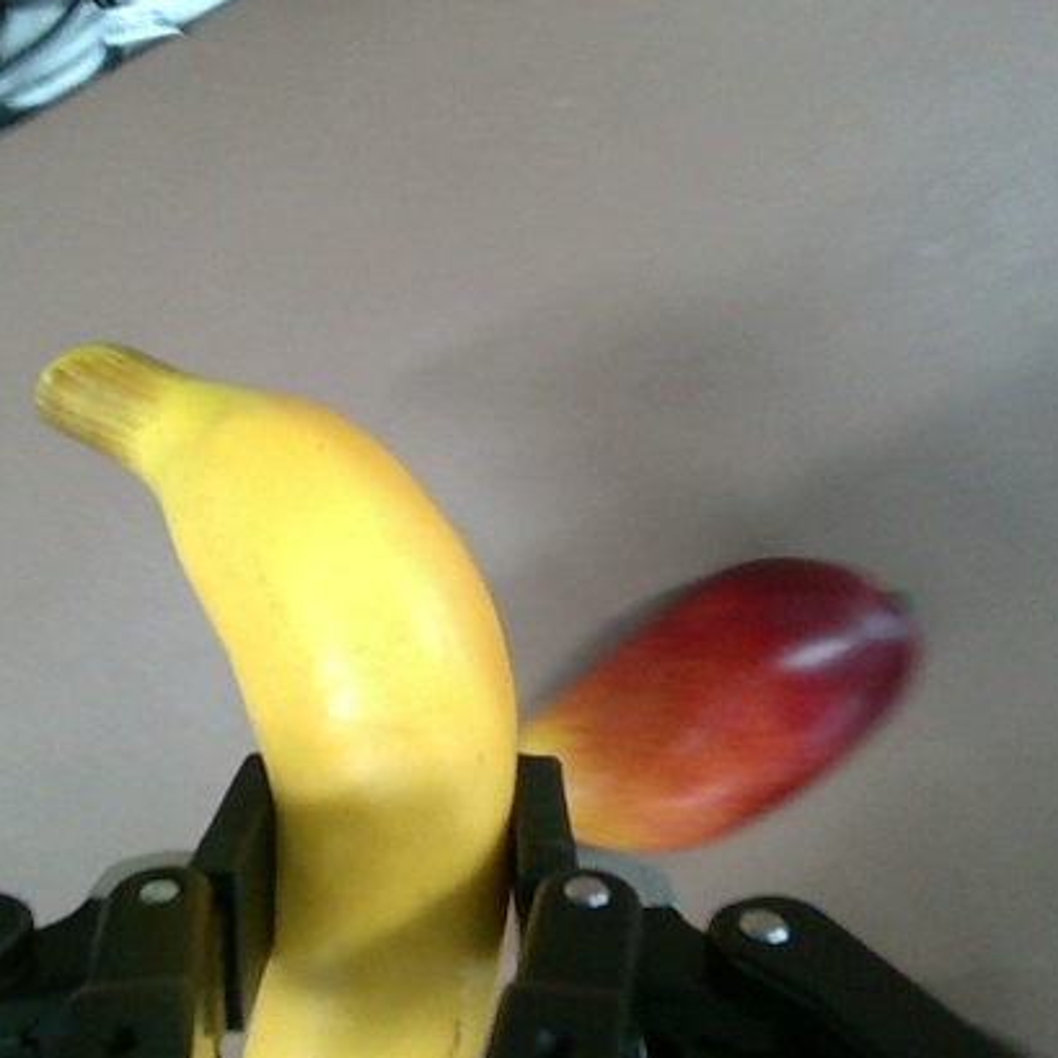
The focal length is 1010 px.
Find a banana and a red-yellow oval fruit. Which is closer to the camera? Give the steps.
Banana: at (340, 591), depth ≈ 13.7 cm
Red-yellow oval fruit: at (759, 676), depth ≈ 27.3 cm
Comparison: 13.7 < 27.3
Closer to the camera: banana
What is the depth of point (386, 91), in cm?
34.4
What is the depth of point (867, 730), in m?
0.28
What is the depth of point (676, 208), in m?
0.33
